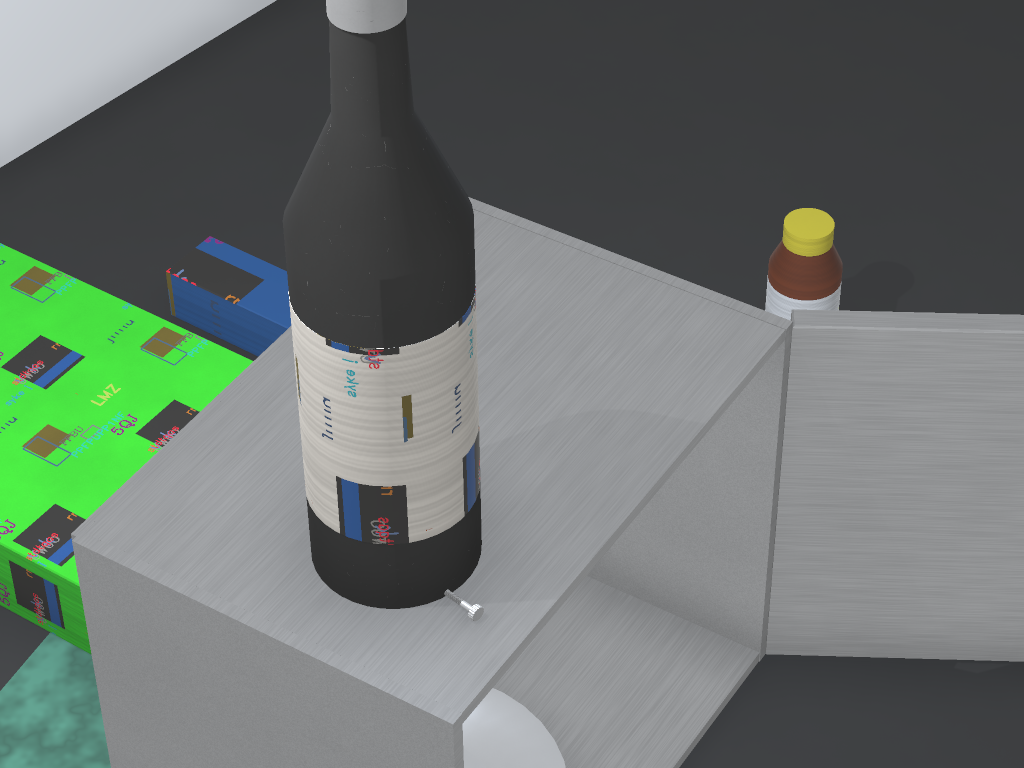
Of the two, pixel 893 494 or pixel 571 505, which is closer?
pixel 571 505

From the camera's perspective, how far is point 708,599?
4.676 feet

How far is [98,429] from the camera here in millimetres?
1494

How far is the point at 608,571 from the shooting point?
1459 mm

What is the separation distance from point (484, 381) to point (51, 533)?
1.028 ft

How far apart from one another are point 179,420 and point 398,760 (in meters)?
0.423

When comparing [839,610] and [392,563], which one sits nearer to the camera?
[392,563]

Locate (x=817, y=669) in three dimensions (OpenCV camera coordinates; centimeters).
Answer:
(16.7, 15.6, 142.8)

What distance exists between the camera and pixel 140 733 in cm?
123.8

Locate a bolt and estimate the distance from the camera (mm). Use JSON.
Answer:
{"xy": [472, 610], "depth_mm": 1127}

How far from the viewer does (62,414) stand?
1.504 m

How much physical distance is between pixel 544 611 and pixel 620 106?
744 millimetres

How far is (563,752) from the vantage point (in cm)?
137.7

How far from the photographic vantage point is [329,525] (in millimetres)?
1118

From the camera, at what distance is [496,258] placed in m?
1.316

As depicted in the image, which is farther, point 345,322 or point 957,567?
point 957,567

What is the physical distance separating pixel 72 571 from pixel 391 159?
0.490 m

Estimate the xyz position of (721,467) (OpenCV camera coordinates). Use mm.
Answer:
(108, 43, 1357)
